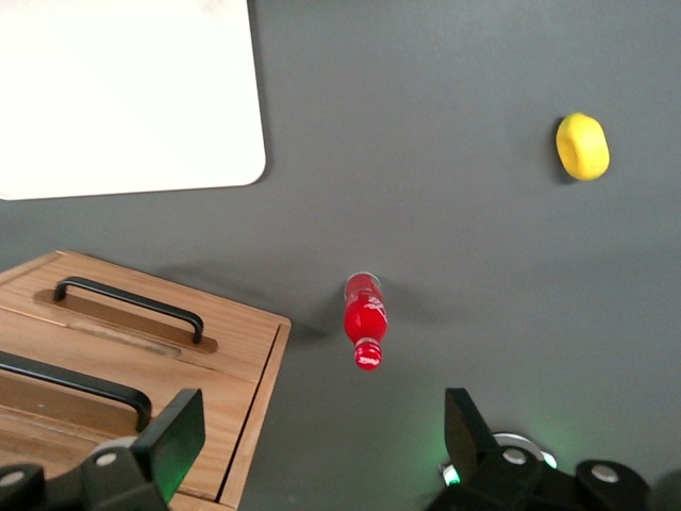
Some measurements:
Depth to the surface at (306, 148), please. Roughly is fine. Around 529mm
Is the surface at (30, 164) more distant from the camera than 200mm? (yes/no) Yes
At what distance from the camera does the surface at (187, 31) appear? Roughly is fine. Around 482mm
Could you estimate how far the surface at (51, 379) is from the camera? Roughly is fine. Around 319mm
how far away is the surface at (465, 215) from the camera in this shot
Roughly is fine. Around 560mm
How far back from the lens is the surface at (103, 278)? Roughly is fine. Around 533mm
